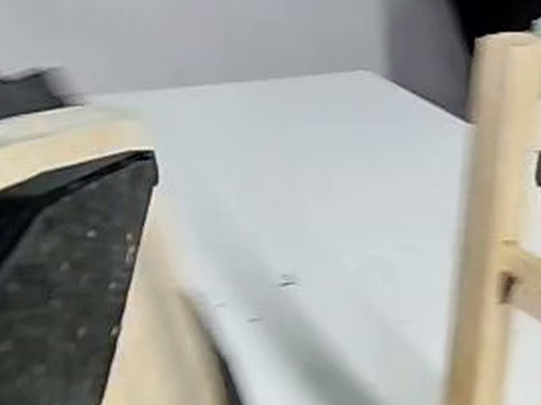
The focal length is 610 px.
Prompt: Between pixel (41, 253) and pixel (209, 279), what's closest to the camera?
Response: Pixel (41, 253).

Prompt: Check: pixel (119, 251) nearer than 40 millimetres to camera? Yes or no?
Response: No.

Prompt: So how far is pixel (89, 319) from pixel (355, 85)? Spell it out.
Response: Seven hundred eighty millimetres.

Prompt: Work out whether pixel (71, 197) or pixel (355, 85) is the more distant one.
Response: Pixel (355, 85).

